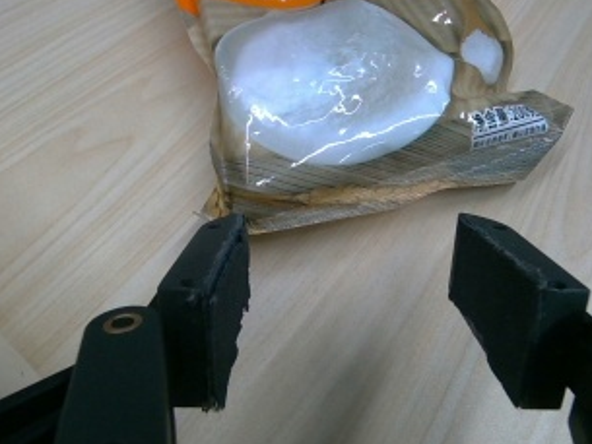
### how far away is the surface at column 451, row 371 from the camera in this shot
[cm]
Looks like 13 cm.

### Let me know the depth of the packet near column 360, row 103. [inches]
6 in or so.

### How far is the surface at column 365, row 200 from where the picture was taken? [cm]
15 cm or so.

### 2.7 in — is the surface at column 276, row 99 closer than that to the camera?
no

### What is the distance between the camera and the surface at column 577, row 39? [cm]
21 cm from the camera.

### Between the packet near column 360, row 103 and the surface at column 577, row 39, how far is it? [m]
Close to 0.15 m.

